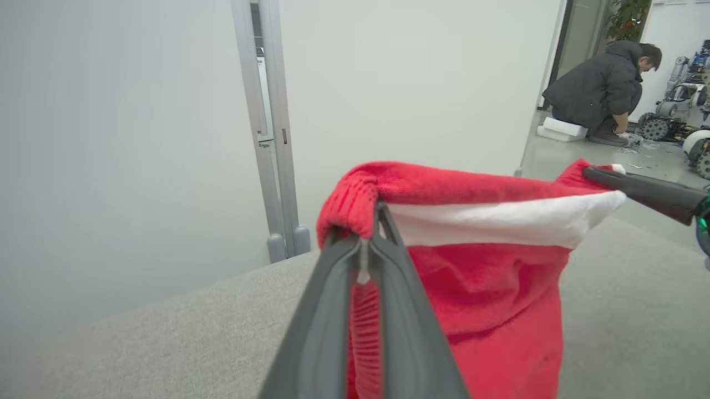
Operator: Please identify which of the gathered waistband at (355, 200) and the person at (601, 91) is nearest the camera.
Robot: Looks like the gathered waistband.
Operator: How far away from the viewer does point (426, 72) sit?
Robot: 722 mm or so.
Operator: Estimate how far from the lens point (147, 356) is.
Robot: It's roughly 261 mm from the lens.
